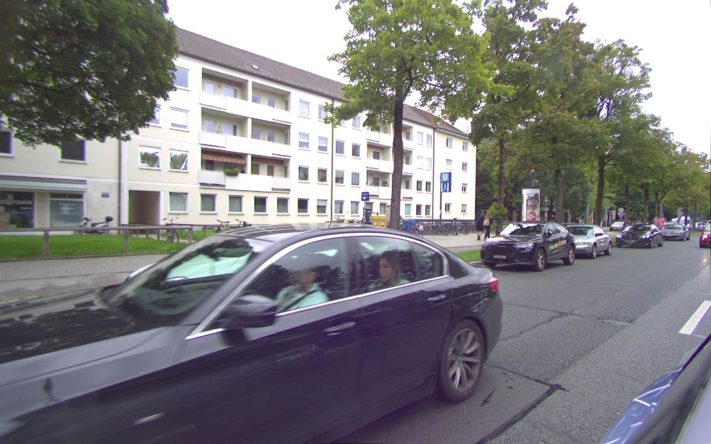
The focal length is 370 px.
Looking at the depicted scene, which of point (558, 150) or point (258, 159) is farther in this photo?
point (258, 159)

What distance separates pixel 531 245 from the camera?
11106 mm

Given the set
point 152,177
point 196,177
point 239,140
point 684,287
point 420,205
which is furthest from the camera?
point 420,205

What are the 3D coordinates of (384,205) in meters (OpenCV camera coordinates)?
(3.94, -1.40, 42.16)

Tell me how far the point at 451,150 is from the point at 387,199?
1472 cm

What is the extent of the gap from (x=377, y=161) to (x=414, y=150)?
275 inches

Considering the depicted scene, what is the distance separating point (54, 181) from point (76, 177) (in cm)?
109

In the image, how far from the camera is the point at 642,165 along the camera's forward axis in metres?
24.3

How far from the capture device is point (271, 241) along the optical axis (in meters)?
2.74

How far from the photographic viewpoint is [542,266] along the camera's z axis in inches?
448

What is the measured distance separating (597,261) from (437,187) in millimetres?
35017

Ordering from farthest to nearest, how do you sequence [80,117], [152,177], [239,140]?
1. [239,140]
2. [152,177]
3. [80,117]

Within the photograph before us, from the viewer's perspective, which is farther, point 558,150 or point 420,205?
point 420,205

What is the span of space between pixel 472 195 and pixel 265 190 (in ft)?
112

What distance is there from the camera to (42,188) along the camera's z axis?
845 inches

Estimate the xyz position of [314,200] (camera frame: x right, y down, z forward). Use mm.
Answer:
(-3393, -1599, 34872)

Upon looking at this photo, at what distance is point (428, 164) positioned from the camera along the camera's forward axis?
1878 inches

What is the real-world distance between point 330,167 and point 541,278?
28.1 metres

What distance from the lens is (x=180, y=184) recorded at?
26.7 m

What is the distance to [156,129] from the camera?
2556 centimetres

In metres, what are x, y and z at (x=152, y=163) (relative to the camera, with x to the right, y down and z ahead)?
(-13.76, -3.64, 25.54)

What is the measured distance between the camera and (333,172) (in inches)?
1427

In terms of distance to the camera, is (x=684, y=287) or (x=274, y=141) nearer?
(x=684, y=287)
